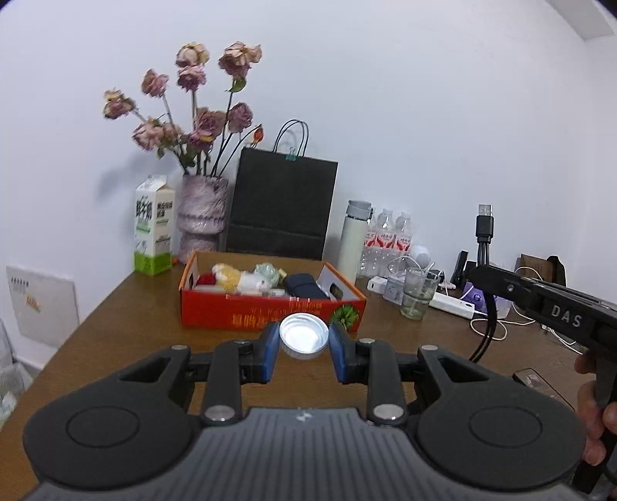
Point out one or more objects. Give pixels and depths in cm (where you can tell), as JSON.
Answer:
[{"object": "red cardboard box", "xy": [269, 313], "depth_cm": 47.4}, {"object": "plush toy", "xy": [239, 281], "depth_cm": 57.6}, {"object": "white round lid", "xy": [303, 334], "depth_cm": 15.3}, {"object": "black paper bag", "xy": [282, 203], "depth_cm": 72.8}, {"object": "power strip", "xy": [451, 302], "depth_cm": 71.6}, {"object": "cable", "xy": [485, 231]}]

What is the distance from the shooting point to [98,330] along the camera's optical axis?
37.0 cm

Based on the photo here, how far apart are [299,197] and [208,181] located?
0.773 feet

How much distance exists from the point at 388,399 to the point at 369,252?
82.9 cm

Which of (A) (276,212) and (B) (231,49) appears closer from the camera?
(B) (231,49)

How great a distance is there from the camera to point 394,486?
0.037 m

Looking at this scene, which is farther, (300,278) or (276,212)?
(276,212)

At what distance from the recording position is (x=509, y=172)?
92.6cm

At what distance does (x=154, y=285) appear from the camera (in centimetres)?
57.1

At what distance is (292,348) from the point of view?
0.480ft

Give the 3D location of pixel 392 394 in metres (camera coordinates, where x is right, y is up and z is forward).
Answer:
(0.023, -0.036, 0.067)

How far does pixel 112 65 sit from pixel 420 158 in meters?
1.071

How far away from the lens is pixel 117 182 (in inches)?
28.85

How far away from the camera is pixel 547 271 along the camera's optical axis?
1.042 m

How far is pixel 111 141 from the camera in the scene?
692 mm

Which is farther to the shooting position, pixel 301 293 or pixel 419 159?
pixel 419 159

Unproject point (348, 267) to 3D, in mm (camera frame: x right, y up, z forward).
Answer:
(115, -26, 759)

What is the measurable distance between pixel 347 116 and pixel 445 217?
486 mm
